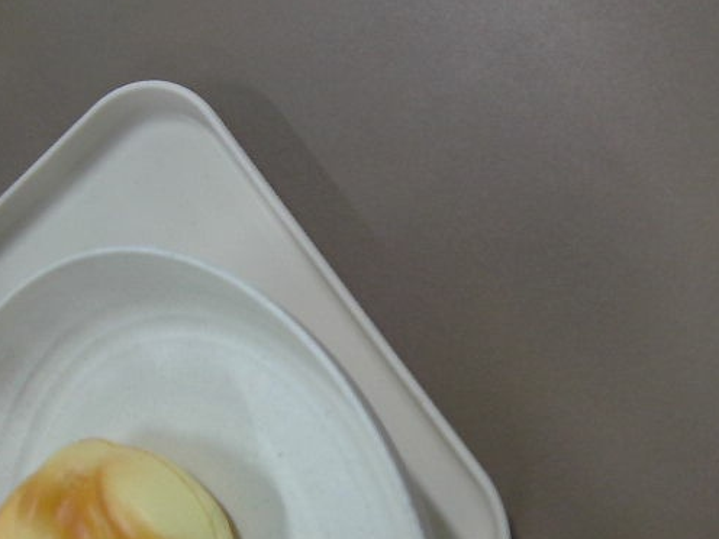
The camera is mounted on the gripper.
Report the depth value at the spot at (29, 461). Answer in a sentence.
The z-distance from the camera to the spot at (29, 461) is 23.9 cm.
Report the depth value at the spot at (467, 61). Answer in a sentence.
The z-distance from the camera to the spot at (467, 61) is 22.8 cm.
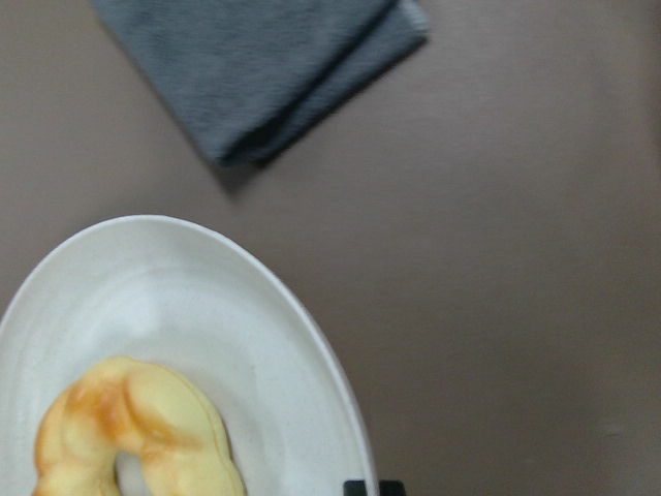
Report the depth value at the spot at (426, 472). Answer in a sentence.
The z-distance from the camera to the spot at (426, 472) is 19.0 cm.
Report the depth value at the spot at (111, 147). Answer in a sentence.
The z-distance from the camera to the spot at (111, 147) is 23.2 cm.
